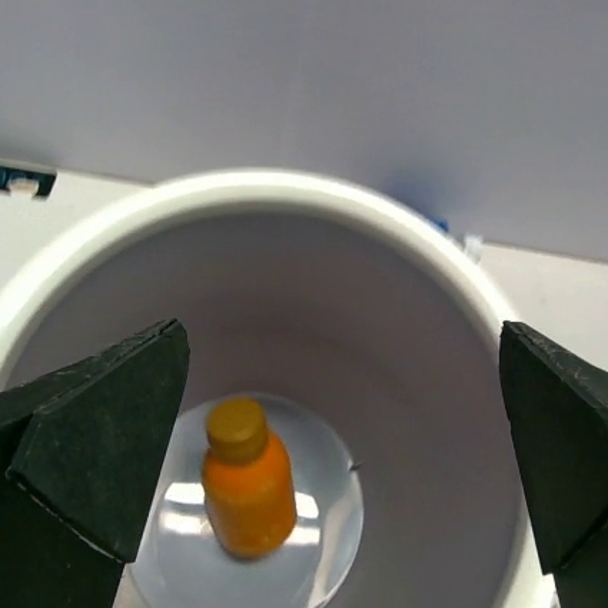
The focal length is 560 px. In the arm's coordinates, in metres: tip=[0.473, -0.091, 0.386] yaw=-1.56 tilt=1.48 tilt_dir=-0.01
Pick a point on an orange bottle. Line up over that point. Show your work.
Orange bottle: pixel (246, 464)
Going straight down, the gripper lands at: (248, 518)
Gap right in the picture ≈ -0.008 m
Gap up in the picture ≈ 0.024 m
Picture right, in the arm's axes = (cos(yaw), sin(yaw)) = (cos(-1.56), sin(-1.56)) = (0.011, -1.000)
Picture up, in the arm's axes = (-sin(yaw), cos(yaw)) = (1.000, 0.011)
Move = gap right · picture right + gap up · picture up = -0.008 · (0.011, -1.000) + 0.024 · (1.000, 0.011) = (0.024, 0.008) m
Target = tip + move = (0.473, -0.091) + (0.024, 0.008) = (0.497, -0.083) m
Length of the move = √(0.024² + 0.008²) = 0.025 m
Lined up before the move (within 0.02 m)? 0.025 ≥ 0.02, so no
